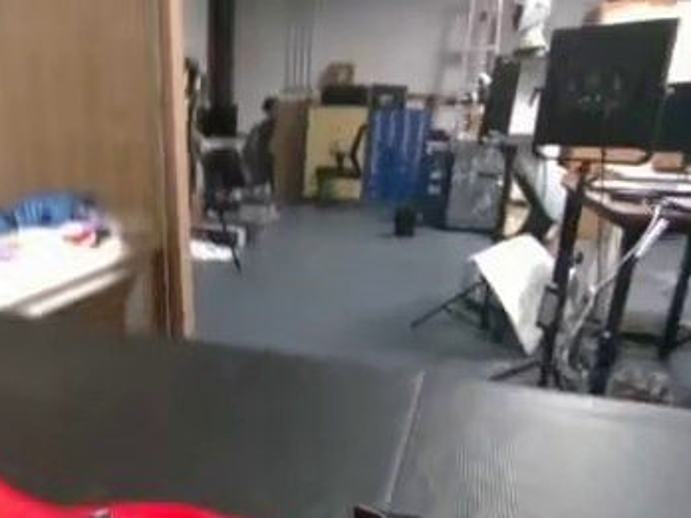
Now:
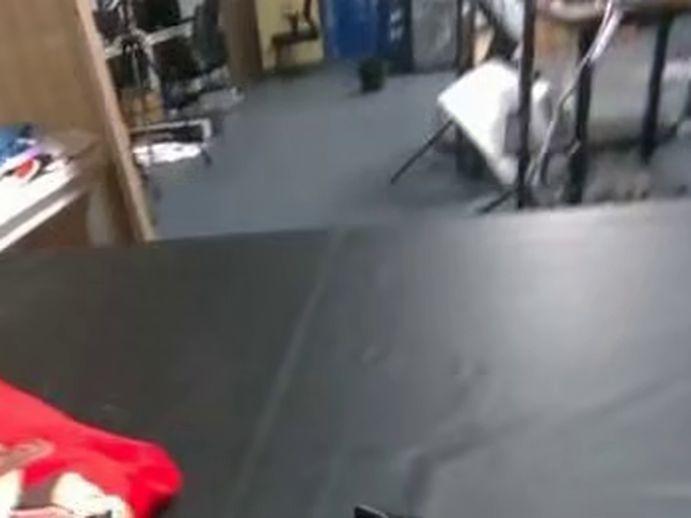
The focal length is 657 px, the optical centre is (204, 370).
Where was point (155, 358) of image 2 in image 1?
[222, 479]
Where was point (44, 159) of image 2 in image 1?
[101, 233]
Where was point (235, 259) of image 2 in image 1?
[306, 382]
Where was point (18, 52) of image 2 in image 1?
[97, 128]
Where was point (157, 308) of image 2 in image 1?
[223, 420]
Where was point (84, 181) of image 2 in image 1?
[134, 263]
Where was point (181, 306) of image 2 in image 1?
[249, 424]
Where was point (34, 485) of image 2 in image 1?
out of view
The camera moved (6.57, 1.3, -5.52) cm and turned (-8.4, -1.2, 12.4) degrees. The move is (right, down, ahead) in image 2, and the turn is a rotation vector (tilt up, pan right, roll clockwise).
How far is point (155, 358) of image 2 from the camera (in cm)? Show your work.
In image 1: (222, 479)
Lens distortion: small
Without the rotation = (222, 479) rotated by (8.4, 1.2, -12.4) degrees = (248, 375)
Parallax in x = 248 − 155 = 93 px
Pixels from centre = 248 − 204 = 44 px
Depth = (focal length × move right − pixels from centre × move ahead) ÷ parallax = (657 × 6.57 − 44 × (-5.52)) ÷ 93 = (4316.49 − (-242.88)) ÷ 93 = 4559.37 ÷ 93 = 49.0 cm
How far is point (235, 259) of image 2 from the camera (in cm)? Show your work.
In image 1: (306, 382)
Lens distortion: small
Without the rotation = (306, 382) rotated by (8.4, 1.2, -12.4) degrees = (311, 262)
Parallax in x = 311 − 235 = 76 px
Pixels from centre = 311 − 204 = 107 px
Depth = (focal length × move right − pixels from centre × move ahead) ÷ parallax = (657 × 6.57 − 107 × (-5.52)) ÷ 76 = (4316.49 − (-590.64)) ÷ 76 = 4907.13 ÷ 76 = 64.6 cm
